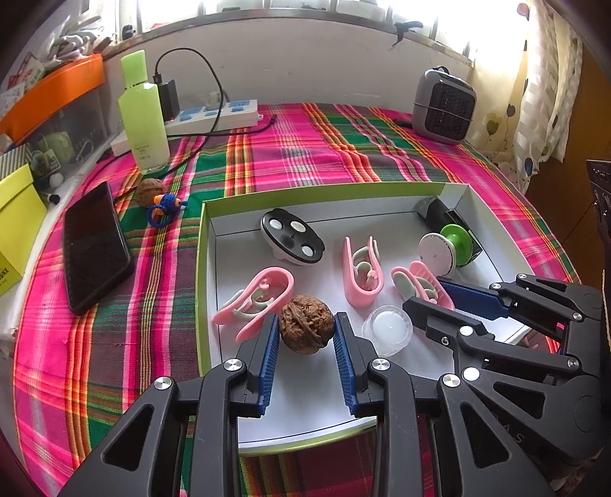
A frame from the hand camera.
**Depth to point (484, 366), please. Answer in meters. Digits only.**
0.072

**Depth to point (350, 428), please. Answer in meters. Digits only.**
0.074

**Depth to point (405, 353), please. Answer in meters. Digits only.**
0.126

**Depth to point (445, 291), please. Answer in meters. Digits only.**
0.132

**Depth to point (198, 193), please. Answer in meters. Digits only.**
0.201

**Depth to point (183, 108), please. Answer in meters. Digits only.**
0.390

